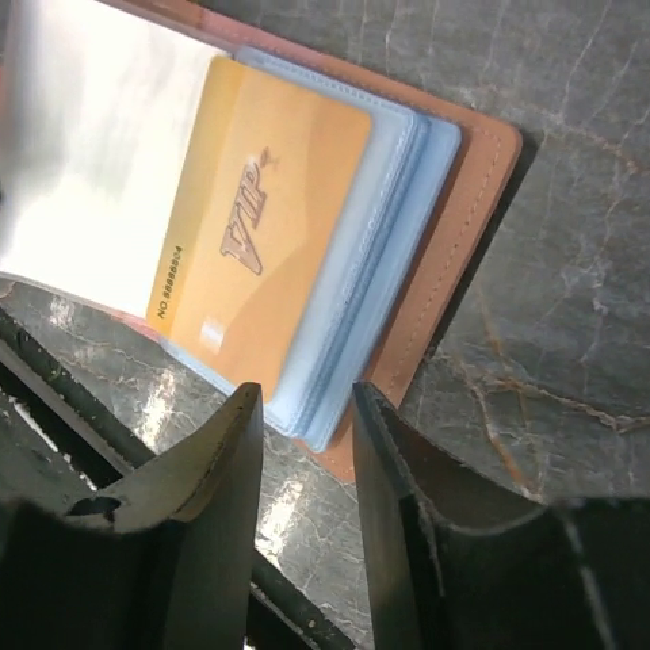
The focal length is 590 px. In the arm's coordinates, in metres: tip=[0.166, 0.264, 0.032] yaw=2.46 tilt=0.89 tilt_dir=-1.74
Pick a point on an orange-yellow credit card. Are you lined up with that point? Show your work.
Orange-yellow credit card: at (278, 142)
Where the gripper would land, going straight down: (331, 384)
Error right in the picture ≈ -0.014 m
Error up in the picture ≈ 0.065 m
Picture right, in the arm's axes = (cos(yaw), sin(yaw)) = (cos(2.46), sin(2.46)) = (-0.777, 0.630)
Picture up, in the arm's axes = (-sin(yaw), cos(yaw)) = (-0.630, -0.777)
Move = error right × picture right + error up × picture up = -0.014 × (-0.777, 0.630) + 0.065 × (-0.630, -0.777) = (-0.030, -0.059) m
New position = tip + move = (0.166, 0.264) + (-0.030, -0.059) = (0.136, 0.205) m
Length of the move = √((-0.030)² + (-0.059)²) = 0.066 m
Lined up (within 0.02 m)? 0.066 ≥ 0.02, so no
